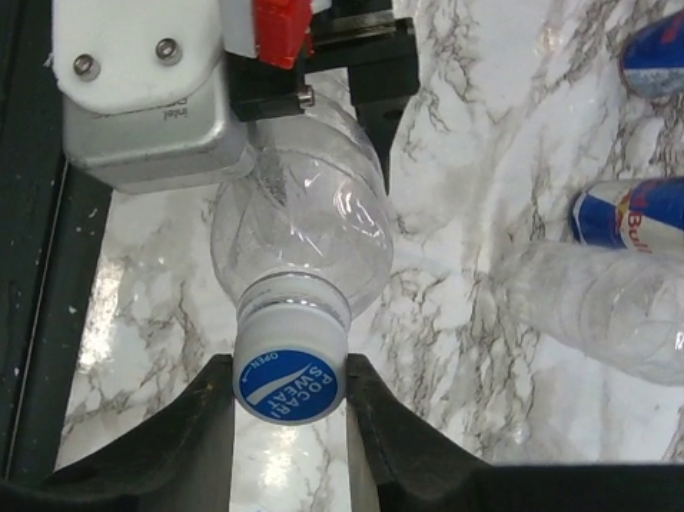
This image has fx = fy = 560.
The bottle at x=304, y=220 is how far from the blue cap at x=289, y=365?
2.0 in

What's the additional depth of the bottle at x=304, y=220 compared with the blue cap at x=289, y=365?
1.3 in

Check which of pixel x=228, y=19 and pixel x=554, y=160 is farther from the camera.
pixel x=554, y=160

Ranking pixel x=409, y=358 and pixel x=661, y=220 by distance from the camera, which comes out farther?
pixel x=409, y=358

